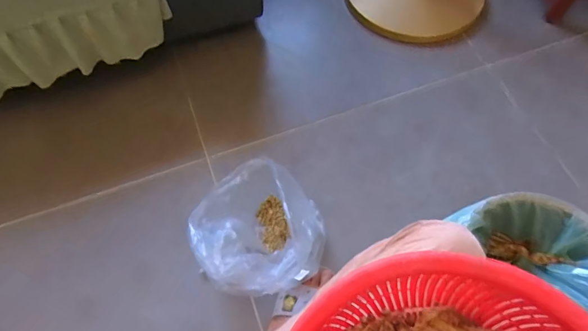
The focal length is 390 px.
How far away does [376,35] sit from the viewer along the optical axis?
44.97 inches

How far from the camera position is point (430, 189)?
844 mm

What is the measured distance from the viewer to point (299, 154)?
88.2cm

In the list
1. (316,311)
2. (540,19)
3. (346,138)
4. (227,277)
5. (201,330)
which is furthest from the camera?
(540,19)

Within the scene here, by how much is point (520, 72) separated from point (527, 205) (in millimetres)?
549

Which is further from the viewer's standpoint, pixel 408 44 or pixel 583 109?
pixel 408 44

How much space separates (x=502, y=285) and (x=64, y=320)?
0.808 metres

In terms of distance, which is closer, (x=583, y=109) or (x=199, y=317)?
(x=199, y=317)

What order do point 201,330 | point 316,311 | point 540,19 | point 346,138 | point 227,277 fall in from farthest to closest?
point 540,19, point 346,138, point 201,330, point 227,277, point 316,311

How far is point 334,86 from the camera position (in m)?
1.170

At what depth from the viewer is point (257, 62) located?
3.621 feet

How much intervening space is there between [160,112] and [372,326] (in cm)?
90.6

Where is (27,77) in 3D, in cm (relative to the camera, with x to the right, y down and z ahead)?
(-59.9, -19.6, 86.7)

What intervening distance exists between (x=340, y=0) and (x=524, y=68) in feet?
1.738

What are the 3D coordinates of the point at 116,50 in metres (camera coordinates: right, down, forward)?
(-0.419, -0.270, 0.911)

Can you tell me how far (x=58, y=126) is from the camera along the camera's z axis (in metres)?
1.018

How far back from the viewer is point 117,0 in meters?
0.823

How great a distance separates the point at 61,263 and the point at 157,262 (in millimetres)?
183

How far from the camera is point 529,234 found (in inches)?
25.20

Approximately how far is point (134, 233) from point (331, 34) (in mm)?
760

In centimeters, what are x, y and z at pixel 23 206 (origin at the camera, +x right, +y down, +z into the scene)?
(-70.5, 10.8, 100.9)

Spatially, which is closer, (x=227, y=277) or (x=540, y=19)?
(x=227, y=277)

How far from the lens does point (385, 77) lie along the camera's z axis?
3.800 ft
